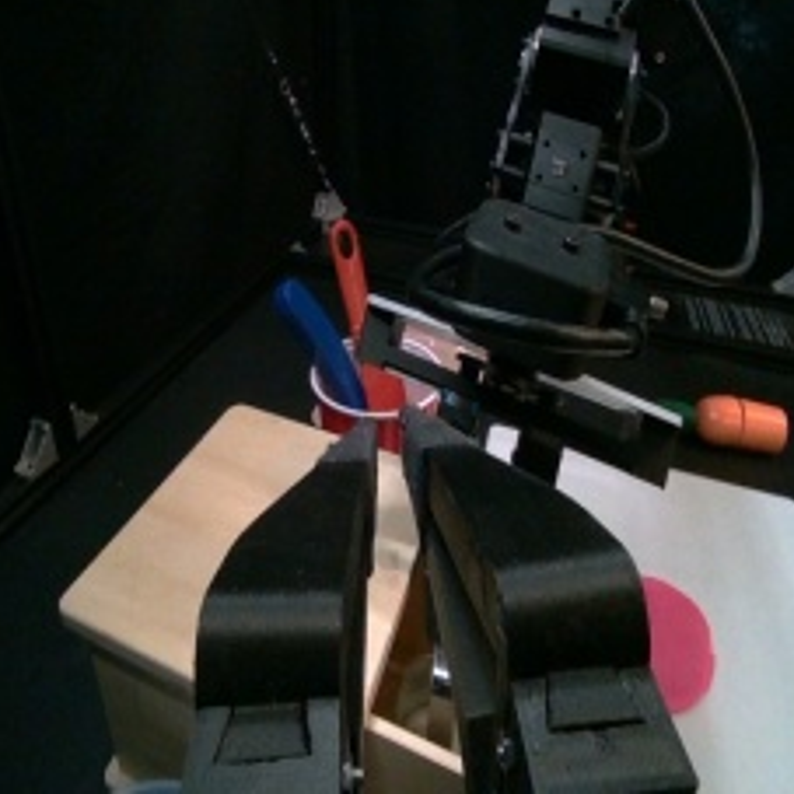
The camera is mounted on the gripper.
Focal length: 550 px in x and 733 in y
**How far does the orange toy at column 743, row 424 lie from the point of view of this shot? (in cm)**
Approx. 50.1 cm

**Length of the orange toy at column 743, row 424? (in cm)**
Approx. 8.2 cm

